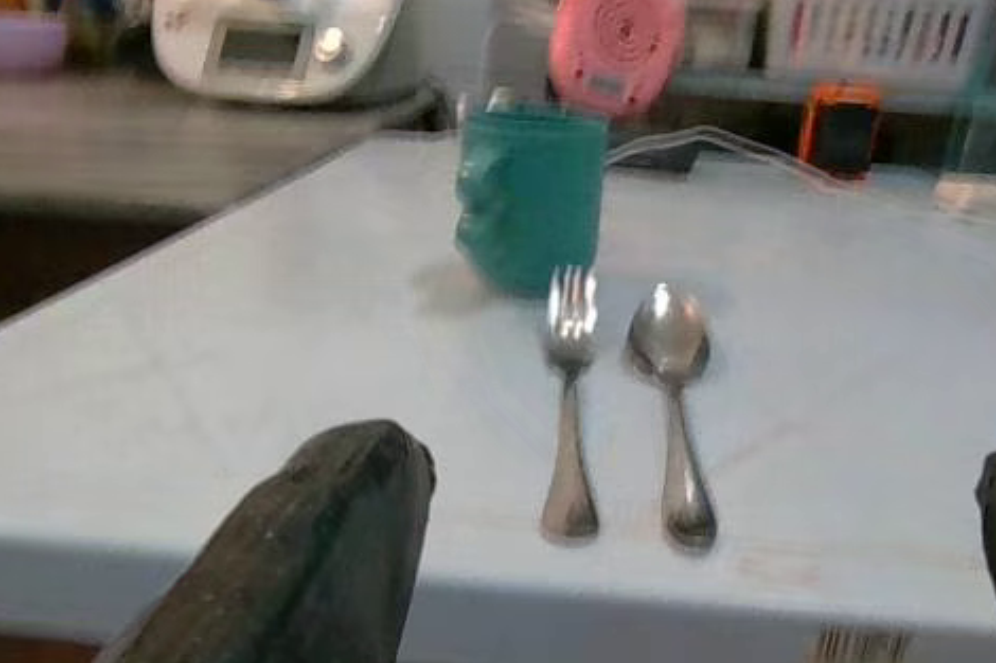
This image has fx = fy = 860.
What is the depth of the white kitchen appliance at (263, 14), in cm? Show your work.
Real size ~ 28.9 cm
Endpoints: (153, 14), (405, 14)
Size in pixels = 405 - 153 = 252 px
Depth = focal length * real size / size in pixels = 860 * 28.9 / 252 = 98.6 cm
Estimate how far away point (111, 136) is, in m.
0.821
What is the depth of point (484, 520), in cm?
28.8
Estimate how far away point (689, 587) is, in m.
0.265
